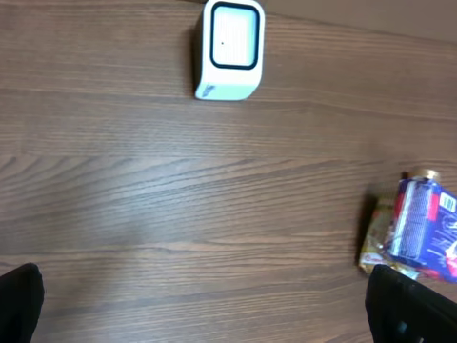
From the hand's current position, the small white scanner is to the right.
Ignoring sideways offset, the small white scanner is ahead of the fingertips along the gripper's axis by 15 inches.
